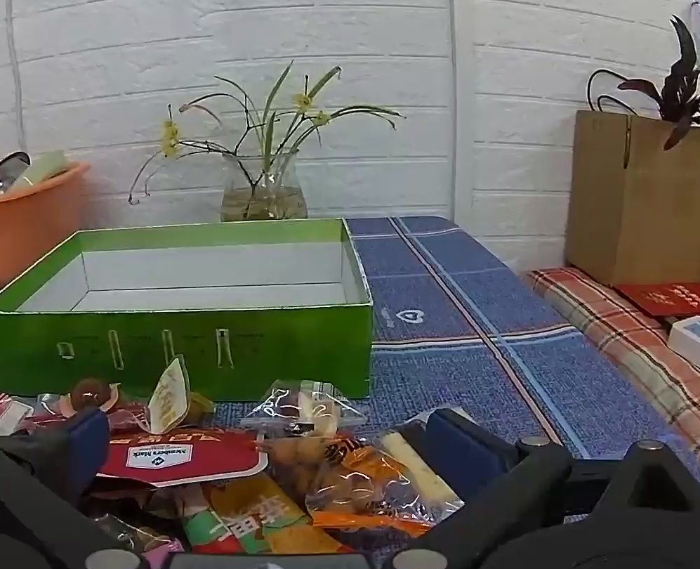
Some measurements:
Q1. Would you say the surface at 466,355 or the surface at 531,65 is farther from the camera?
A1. Measured from the camera, the farther of the surface at 466,355 and the surface at 531,65 is the surface at 531,65.

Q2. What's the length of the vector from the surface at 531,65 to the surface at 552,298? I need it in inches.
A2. From the surface at 531,65 to the surface at 552,298 it is 14.0 inches.

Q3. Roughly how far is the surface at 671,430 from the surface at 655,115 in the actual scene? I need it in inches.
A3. As the crow flies, the surface at 671,430 to the surface at 655,115 is 27.8 inches.

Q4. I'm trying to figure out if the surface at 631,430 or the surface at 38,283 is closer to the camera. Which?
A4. Measured from the camera, the closer of the surface at 631,430 and the surface at 38,283 is the surface at 631,430.

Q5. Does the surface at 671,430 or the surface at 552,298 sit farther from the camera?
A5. Checking the surface at 671,430 against the surface at 552,298, the farther from the camera turns out to be the surface at 552,298.

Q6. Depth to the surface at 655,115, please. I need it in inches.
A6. Along the camera's viewing axis, the surface at 655,115 is 30.9 inches out.

